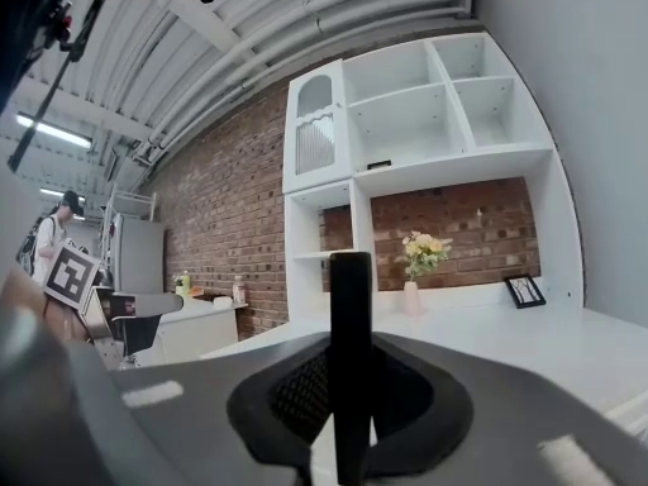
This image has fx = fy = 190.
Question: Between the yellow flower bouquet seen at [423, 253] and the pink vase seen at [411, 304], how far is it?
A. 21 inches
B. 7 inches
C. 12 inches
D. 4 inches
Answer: B

